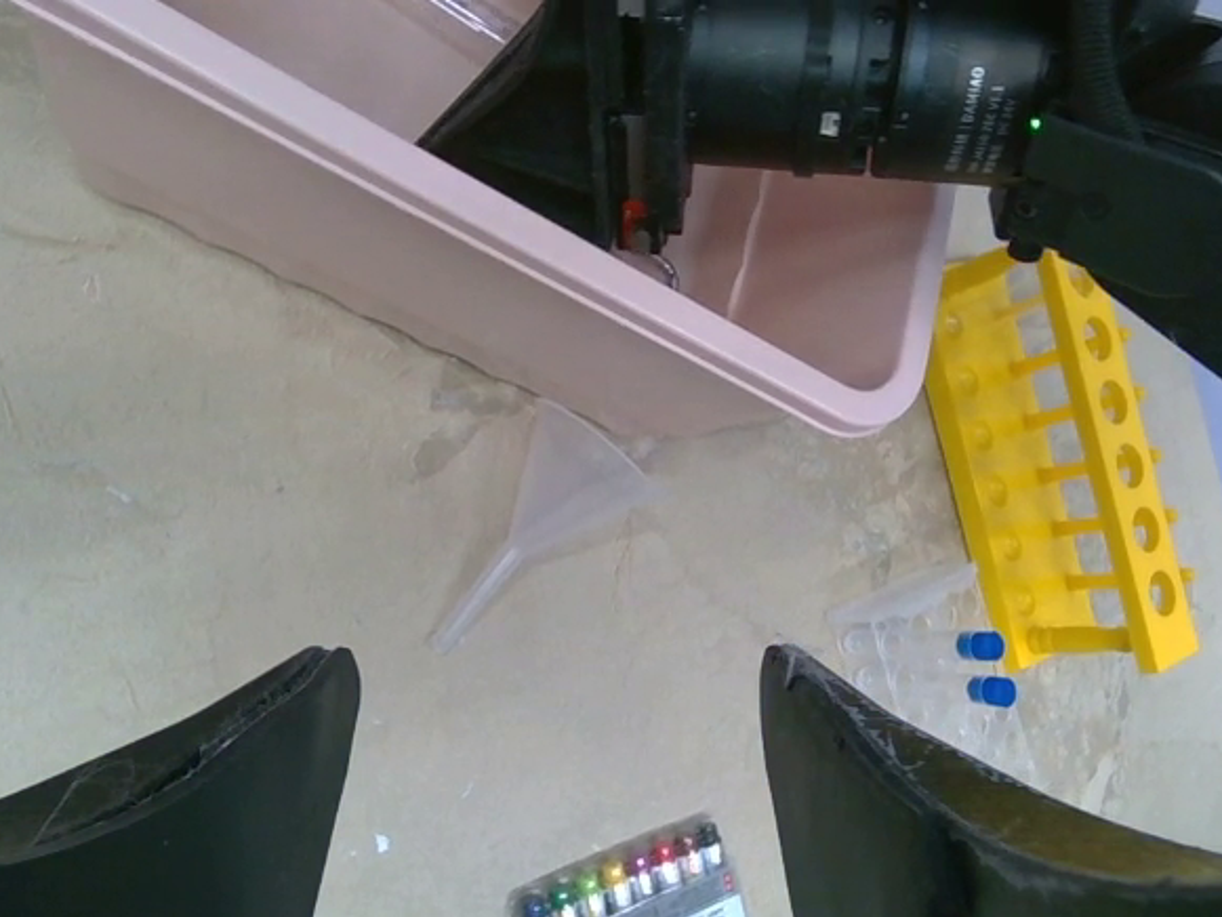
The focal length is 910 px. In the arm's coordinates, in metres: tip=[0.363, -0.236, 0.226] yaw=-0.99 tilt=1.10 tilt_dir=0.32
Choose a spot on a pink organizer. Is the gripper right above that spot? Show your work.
Pink organizer: pixel (245, 106)
Spot straight below the gripper: (314, 686)
Offset right in the image ~ -0.051 m
Offset up in the image ~ 0.126 m
Image right, in the arm's axes = (cos(yaw), sin(yaw)) = (cos(-0.99), sin(-0.99)) = (0.549, -0.836)
Image up, in the arm's axes = (-sin(yaw), cos(yaw)) = (0.836, 0.549)
Move = offset right * image right + offset up * image up = -0.051 * (0.549, -0.836) + 0.126 * (0.836, 0.549) = (0.077, 0.112) m
Goal = tip + move = (0.363, -0.236) + (0.077, 0.112) = (0.440, -0.124) m
Length of the move = sqrt(0.077**2 + 0.112**2) = 0.136 m
Lined up (within 0.02 m)? 0.136 >= 0.02, so no
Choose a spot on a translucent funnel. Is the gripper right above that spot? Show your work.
Translucent funnel: pixel (585, 484)
Spot straight below the gripper: (314, 686)
Offset right in the image ~ 0.108 m
Offset up in the image ~ 0.088 m
Image right, in the arm's axes = (cos(yaw), sin(yaw)) = (cos(-0.99), sin(-0.99)) = (0.549, -0.836)
Image up, in the arm's axes = (-sin(yaw), cos(yaw)) = (0.836, 0.549)
Move = offset right * image right + offset up * image up = 0.108 * (0.549, -0.836) + 0.088 * (0.836, 0.549) = (0.133, -0.042) m
Goal = tip + move = (0.363, -0.236) + (0.133, -0.042) = (0.496, -0.278) m
Length of the move = sqrt(0.133**2 + (-0.042)**2) = 0.139 m
Lined up (within 0.02 m)? 0.139 >= 0.02, so no
